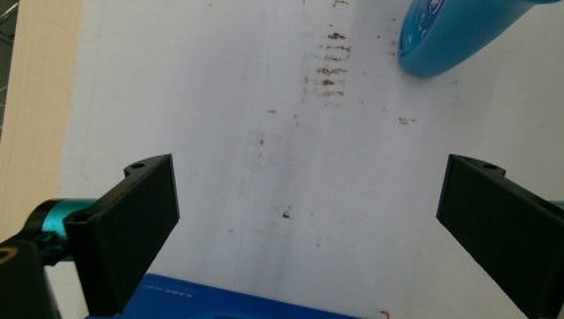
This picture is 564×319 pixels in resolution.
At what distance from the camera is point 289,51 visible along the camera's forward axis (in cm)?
28.0

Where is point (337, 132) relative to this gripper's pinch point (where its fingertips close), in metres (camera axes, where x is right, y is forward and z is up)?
(0.043, 0.164, 0.033)

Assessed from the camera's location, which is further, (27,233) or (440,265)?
(440,265)

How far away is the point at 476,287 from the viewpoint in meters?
0.270

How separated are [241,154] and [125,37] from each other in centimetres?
17.0

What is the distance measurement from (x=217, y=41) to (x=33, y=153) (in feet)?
0.782

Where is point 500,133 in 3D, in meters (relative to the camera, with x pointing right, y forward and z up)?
(0.204, 0.267, 0.024)

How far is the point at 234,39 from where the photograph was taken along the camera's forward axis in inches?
11.20

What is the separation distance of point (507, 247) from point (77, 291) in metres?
0.375

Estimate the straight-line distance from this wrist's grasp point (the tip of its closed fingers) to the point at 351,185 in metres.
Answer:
0.175

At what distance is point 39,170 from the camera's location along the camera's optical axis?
0.315m

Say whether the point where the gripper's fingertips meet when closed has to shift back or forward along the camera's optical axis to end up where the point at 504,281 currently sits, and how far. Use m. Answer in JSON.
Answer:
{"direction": "back", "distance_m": 0.039}

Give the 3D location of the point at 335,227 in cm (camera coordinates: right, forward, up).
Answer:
(5.2, 27.9, -6.6)

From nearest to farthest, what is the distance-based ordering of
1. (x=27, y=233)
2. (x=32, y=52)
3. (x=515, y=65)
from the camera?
(x=27, y=233) < (x=515, y=65) < (x=32, y=52)

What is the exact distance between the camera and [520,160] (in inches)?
10.47

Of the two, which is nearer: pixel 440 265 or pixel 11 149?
pixel 440 265

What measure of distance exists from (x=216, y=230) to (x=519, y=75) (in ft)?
1.061

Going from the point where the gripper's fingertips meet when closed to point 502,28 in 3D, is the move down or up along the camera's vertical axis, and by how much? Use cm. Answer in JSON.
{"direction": "up", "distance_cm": 8.7}

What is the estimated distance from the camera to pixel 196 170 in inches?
11.37

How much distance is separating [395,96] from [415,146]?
52 mm

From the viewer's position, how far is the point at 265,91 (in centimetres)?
28.3

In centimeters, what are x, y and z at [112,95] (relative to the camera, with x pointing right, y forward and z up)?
(-17.4, 29.5, 6.6)

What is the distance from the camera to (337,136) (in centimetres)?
27.8

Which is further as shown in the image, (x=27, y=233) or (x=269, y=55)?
(x=269, y=55)

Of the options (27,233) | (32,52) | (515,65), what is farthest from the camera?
(32,52)

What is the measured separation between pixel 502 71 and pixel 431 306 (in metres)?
0.231

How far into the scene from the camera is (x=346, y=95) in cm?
27.7
